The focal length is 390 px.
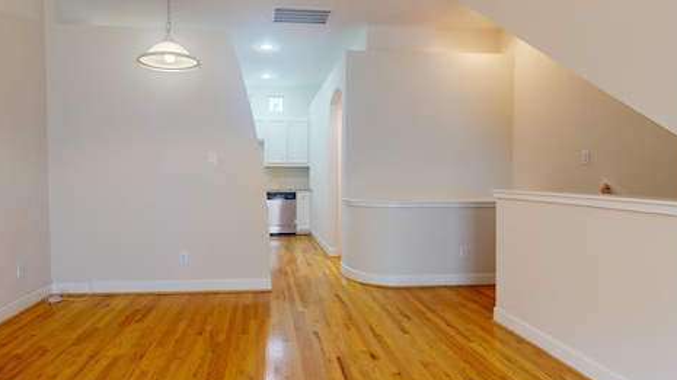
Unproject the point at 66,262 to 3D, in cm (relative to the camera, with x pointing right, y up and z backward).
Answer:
(-252, -67, -331)

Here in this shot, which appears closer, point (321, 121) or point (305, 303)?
point (305, 303)

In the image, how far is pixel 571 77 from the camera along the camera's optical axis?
3.75 meters

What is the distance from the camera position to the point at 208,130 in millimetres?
3487

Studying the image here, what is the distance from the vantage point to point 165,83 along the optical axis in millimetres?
3388

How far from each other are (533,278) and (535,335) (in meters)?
0.36

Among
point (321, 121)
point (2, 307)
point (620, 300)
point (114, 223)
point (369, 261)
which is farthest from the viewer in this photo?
point (321, 121)

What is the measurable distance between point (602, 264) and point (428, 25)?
3.24 metres

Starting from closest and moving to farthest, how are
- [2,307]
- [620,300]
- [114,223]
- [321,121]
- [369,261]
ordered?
[620,300] < [2,307] < [114,223] < [369,261] < [321,121]

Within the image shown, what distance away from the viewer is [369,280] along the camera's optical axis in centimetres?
402

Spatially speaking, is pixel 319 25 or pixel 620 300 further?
pixel 319 25

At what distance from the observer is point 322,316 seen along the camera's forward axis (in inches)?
120

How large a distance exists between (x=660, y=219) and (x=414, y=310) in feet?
5.91

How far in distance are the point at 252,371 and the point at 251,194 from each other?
1.79m

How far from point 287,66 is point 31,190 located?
155 inches

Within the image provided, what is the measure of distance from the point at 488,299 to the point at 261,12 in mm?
3539

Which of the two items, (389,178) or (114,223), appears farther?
(389,178)

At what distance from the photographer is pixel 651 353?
1953mm

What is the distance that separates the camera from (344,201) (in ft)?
14.2

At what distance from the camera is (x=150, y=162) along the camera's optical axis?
11.2ft

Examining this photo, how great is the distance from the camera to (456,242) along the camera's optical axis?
4077 mm

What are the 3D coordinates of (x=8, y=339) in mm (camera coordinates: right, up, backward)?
(-2215, -1004, -2355)

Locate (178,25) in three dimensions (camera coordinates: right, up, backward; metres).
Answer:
(-1.78, 1.81, -4.10)
